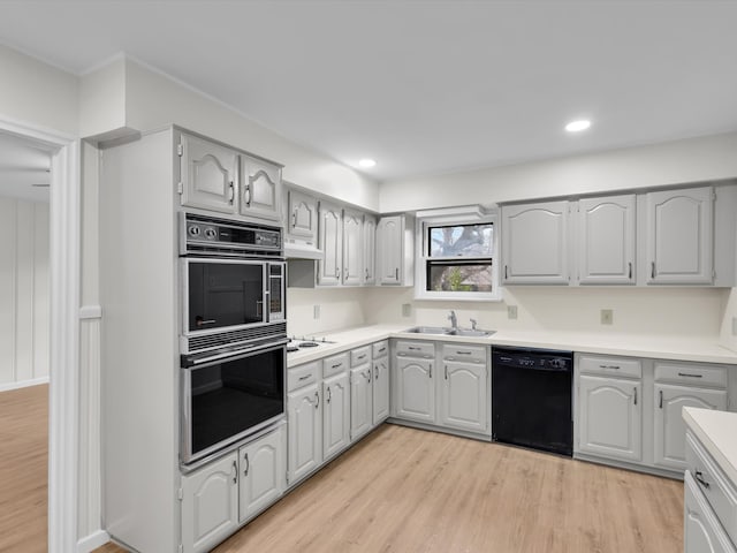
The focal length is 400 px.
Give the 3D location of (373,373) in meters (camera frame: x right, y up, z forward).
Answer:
(0.05, -0.86, 3.53)

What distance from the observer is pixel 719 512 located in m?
1.16

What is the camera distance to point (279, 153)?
2893 mm

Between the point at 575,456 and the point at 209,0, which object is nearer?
the point at 209,0

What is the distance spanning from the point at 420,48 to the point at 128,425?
2.33 metres

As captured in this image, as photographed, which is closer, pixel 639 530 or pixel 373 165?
pixel 639 530

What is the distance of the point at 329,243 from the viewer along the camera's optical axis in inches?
139

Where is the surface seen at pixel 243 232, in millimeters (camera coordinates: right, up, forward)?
(-673, 239, 2158)

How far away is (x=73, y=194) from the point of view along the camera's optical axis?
203cm

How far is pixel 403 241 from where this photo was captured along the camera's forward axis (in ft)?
13.8

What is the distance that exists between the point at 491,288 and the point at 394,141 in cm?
189

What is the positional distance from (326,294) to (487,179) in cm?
191

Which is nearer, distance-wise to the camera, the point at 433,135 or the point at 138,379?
the point at 138,379

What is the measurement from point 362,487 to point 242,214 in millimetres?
1934

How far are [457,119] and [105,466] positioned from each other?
2916mm

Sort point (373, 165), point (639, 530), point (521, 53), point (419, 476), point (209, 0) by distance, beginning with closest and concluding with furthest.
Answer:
point (209, 0) < point (521, 53) < point (639, 530) < point (419, 476) < point (373, 165)

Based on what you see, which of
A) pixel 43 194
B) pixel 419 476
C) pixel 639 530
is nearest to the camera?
pixel 639 530

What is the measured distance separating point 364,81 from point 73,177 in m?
1.58

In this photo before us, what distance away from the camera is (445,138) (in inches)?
120

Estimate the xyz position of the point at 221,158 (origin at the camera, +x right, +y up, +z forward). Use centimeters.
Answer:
(-76, 61, 207)

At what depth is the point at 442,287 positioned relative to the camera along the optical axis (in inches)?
173

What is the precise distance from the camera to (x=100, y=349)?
2145 mm

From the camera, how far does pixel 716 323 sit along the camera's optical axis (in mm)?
3168
